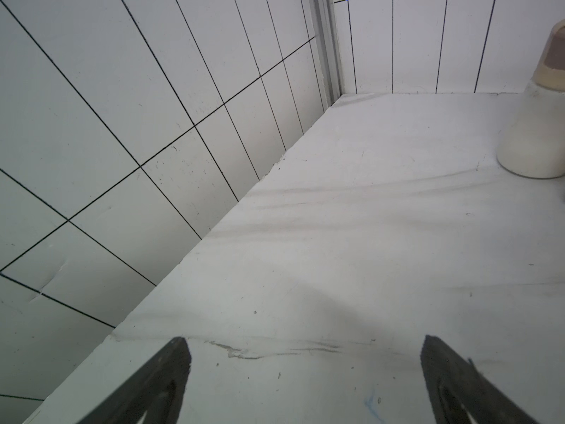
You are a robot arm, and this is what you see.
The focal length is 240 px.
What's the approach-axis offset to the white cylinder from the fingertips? 0.141 m.
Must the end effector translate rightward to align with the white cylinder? Yes.
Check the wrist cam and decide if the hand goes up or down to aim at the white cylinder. Up.
